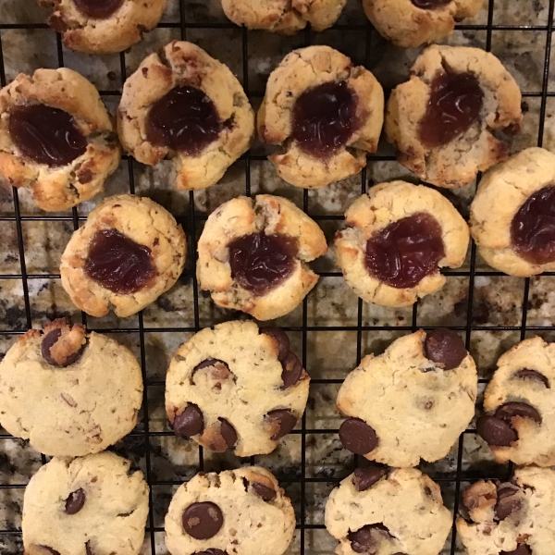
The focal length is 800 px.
Any idea how wide the chocolate chip located at x=444, y=348 is?
Answer:
0.5 inches
What's the grasp width for the baked cookie dough located at x=186, y=115?
A: 7.4 inches
B: 0.8 inches
C: 1.7 inches
D: 3.6 inches
Answer:
C
Let me check the distance from the chocolate chip located at x=444, y=348 to the baked cookie dough located at x=186, y=115.
A: 9.3 inches
B: 4.6 inches
Answer:
B
